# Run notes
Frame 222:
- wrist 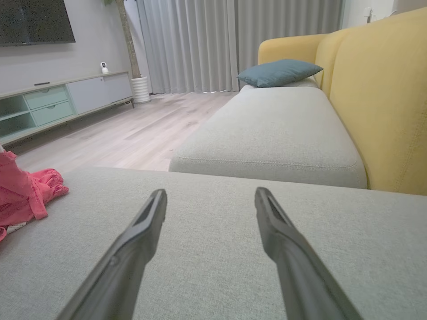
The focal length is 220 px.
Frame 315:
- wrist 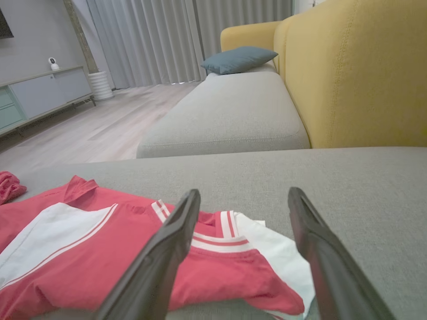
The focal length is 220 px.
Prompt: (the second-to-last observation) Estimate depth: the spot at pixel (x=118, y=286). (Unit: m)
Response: 0.06m.

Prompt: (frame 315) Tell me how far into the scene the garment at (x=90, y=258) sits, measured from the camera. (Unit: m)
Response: 0.26m.

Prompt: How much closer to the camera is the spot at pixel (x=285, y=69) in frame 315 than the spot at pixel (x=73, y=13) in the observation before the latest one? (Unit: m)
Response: 1.12m.

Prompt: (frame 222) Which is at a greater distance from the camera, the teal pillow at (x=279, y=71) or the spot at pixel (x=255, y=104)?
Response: The teal pillow at (x=279, y=71).

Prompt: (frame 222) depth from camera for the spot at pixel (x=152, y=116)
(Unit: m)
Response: 2.67m.

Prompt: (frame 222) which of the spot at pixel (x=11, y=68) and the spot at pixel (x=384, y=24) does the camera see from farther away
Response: The spot at pixel (x=11, y=68).

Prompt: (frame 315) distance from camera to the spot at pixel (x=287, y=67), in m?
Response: 1.35m.

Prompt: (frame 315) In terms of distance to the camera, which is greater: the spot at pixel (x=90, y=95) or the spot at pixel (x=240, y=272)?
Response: The spot at pixel (x=90, y=95).

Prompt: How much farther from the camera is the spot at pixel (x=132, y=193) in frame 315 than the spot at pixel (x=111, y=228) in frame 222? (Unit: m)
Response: 0.07m.

